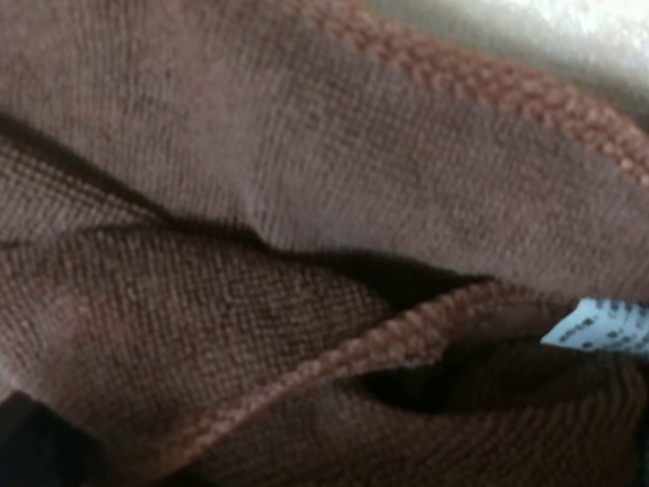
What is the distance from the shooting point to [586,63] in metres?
0.09

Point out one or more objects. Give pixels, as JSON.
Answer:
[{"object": "white label", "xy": [615, 330]}]

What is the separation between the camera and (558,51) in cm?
9.2

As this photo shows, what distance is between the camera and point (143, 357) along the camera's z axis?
0.285 ft

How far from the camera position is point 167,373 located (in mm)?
86
